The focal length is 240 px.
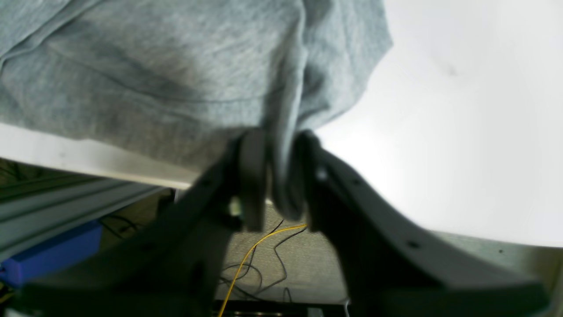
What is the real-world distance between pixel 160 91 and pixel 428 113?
0.136 meters

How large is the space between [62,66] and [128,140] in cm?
4.4

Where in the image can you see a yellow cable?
(270,234)

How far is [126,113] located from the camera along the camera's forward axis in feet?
0.368

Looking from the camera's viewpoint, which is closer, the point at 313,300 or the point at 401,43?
the point at 401,43

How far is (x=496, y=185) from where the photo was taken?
13.3cm

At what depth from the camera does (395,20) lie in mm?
125

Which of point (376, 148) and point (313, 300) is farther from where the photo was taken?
point (313, 300)

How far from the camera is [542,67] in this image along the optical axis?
5.09 inches

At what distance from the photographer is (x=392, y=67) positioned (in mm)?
126

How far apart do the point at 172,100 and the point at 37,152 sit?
6.8 cm

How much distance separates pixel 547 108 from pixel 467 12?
7.0 centimetres

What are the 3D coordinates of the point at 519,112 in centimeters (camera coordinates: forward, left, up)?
(13.1, -13.0, 2.5)

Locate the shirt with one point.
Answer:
(153, 79)

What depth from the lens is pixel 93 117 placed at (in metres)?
0.111

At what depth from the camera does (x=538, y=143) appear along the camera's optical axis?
13.3 centimetres

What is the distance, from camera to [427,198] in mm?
131

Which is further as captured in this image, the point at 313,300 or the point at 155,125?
the point at 313,300

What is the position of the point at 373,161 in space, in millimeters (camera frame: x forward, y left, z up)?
(128, -48, -2)
